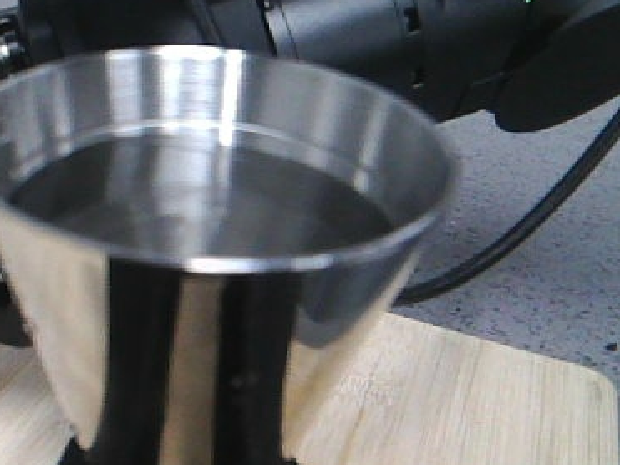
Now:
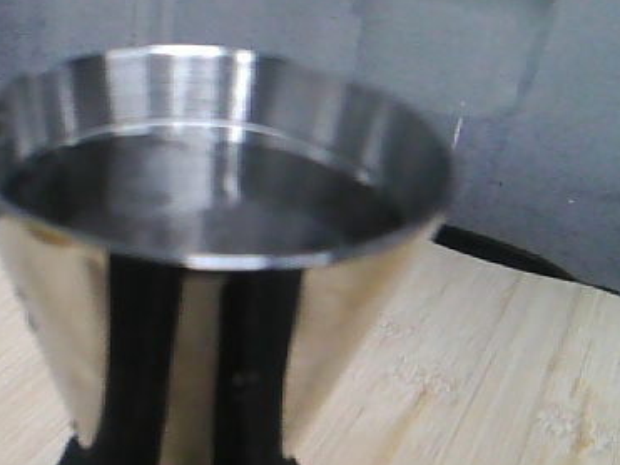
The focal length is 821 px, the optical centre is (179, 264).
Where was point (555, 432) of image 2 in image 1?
out of view
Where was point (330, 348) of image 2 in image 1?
moved
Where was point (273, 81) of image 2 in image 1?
moved
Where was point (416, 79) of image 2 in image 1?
hidden
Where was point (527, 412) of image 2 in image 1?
hidden
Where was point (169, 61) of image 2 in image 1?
moved
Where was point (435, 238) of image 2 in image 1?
hidden
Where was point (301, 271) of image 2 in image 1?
moved
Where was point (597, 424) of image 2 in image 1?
hidden
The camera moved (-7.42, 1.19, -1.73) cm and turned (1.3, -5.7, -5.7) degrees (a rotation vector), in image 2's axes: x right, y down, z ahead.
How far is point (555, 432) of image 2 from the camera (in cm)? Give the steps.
In image 1: out of view, so can't triangulate
Depth ≈ 22.6 cm
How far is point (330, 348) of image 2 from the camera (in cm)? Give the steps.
In image 1: it moved, so can't triangulate
Depth ≈ 7.7 cm
